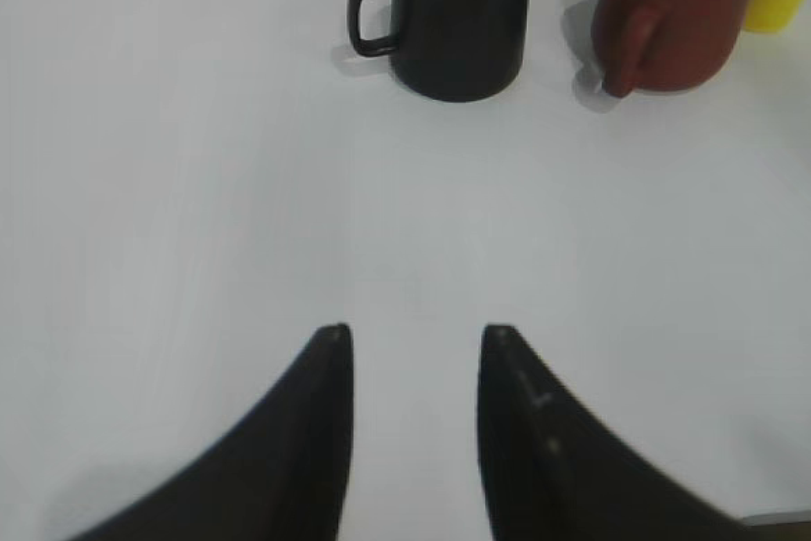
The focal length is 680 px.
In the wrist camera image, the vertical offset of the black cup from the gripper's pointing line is 3.2 centimetres up.
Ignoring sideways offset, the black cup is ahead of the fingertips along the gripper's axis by 29.7 centimetres.
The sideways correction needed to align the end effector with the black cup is 2.9 centimetres right.
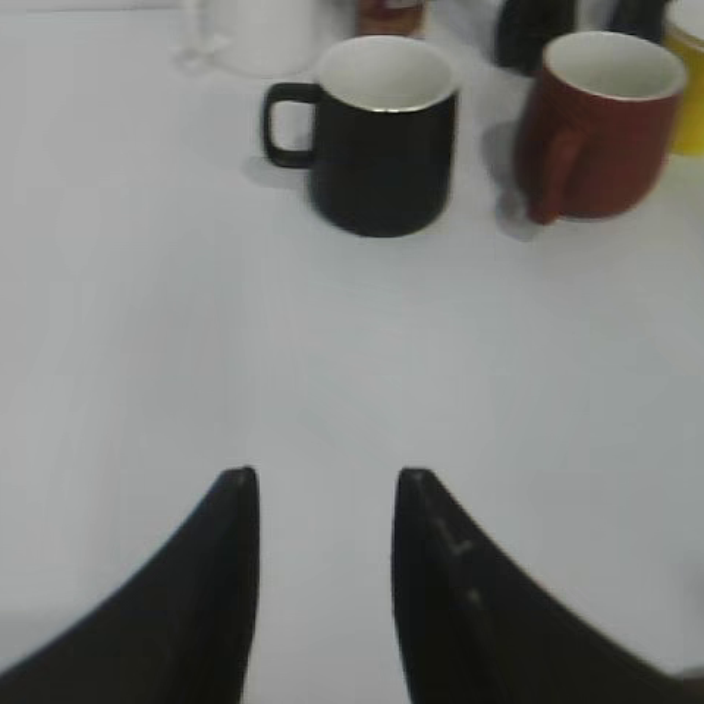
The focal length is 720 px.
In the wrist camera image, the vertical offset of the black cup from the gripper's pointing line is 3.1 centimetres up.
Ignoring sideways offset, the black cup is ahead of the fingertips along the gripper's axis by 29.7 centimetres.
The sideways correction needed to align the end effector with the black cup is 3.4 centimetres right.
